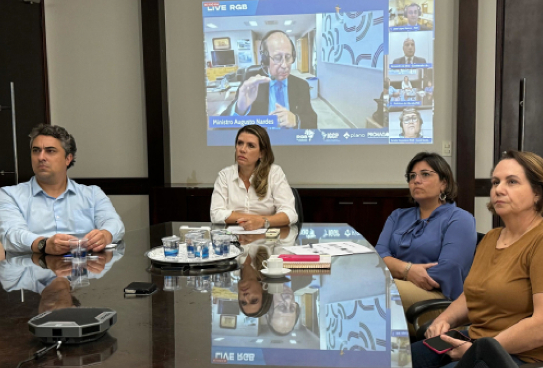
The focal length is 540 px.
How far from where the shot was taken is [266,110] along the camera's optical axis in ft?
16.3

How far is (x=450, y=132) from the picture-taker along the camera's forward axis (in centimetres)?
480

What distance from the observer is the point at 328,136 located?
4.91 m

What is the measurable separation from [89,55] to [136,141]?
3.02 feet

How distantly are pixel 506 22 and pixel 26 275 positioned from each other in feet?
14.1

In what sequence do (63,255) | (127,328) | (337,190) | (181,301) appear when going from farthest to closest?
(337,190), (63,255), (181,301), (127,328)

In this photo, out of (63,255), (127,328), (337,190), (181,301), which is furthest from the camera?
(337,190)

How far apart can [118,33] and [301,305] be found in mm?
4230

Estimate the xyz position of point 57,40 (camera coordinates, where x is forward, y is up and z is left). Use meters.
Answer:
(5.19, 1.36, 2.04)

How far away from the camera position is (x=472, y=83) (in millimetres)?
4597

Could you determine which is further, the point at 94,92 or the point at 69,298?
the point at 94,92

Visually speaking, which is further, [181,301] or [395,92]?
[395,92]

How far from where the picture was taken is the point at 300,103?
492cm

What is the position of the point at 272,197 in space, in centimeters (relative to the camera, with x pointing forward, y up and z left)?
(361, -9, -1)

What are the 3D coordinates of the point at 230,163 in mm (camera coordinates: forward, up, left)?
(5075, 189, 385)

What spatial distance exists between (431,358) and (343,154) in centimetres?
315

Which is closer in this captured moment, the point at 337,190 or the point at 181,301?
the point at 181,301

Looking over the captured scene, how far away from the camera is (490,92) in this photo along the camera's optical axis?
15.5ft

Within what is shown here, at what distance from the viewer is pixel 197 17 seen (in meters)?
5.00

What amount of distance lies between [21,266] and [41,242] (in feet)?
0.94

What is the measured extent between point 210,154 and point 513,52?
2818mm

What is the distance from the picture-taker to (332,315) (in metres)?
1.44

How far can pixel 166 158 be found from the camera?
5.05 m
